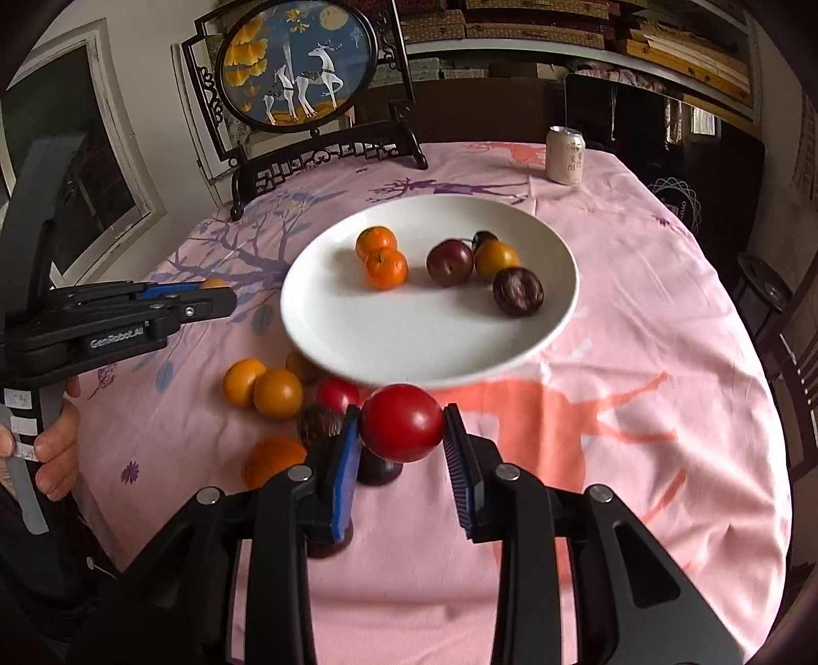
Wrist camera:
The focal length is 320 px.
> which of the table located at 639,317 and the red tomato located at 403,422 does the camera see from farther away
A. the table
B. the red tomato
A.
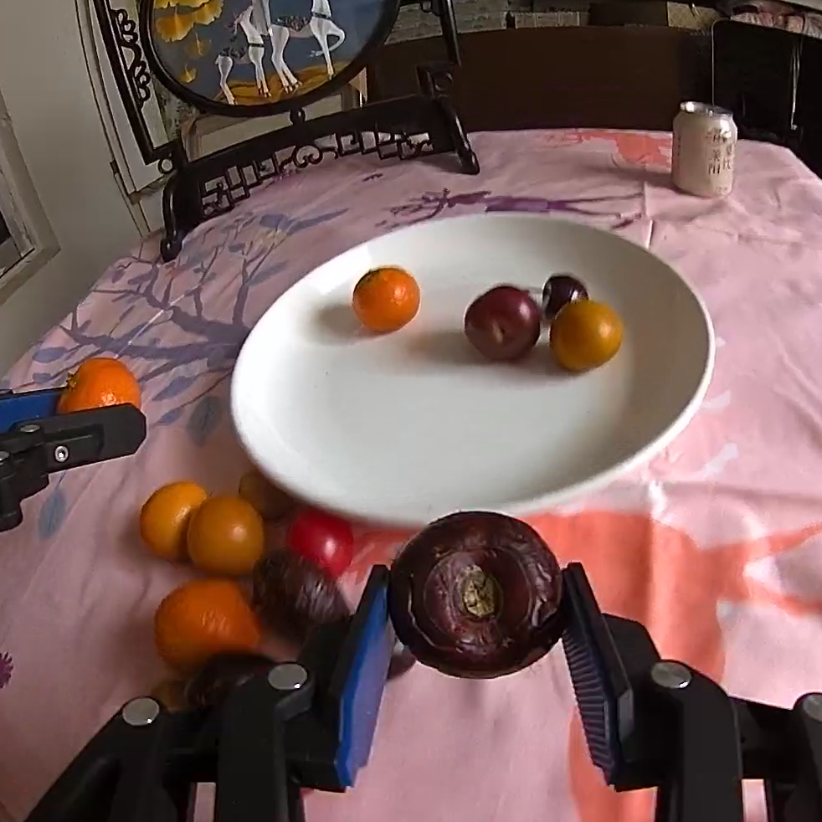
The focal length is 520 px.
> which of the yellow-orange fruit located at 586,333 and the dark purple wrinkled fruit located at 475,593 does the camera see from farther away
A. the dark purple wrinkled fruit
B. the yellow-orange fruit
B.
